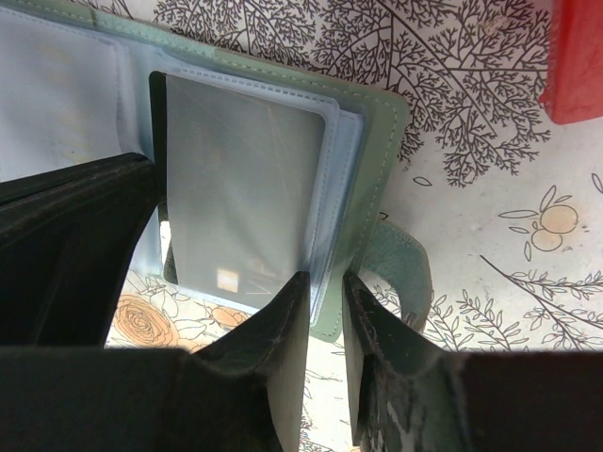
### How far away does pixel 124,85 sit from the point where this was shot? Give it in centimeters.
Around 13.6 cm.

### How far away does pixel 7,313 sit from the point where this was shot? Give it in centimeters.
Around 10.8 cm.

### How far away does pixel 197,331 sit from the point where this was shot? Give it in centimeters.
Around 20.1 cm.

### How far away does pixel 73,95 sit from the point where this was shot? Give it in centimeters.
Around 14.4 cm.

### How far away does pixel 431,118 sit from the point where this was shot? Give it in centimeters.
Around 11.2 cm.

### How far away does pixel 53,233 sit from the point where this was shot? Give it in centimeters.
Around 11.5 cm.

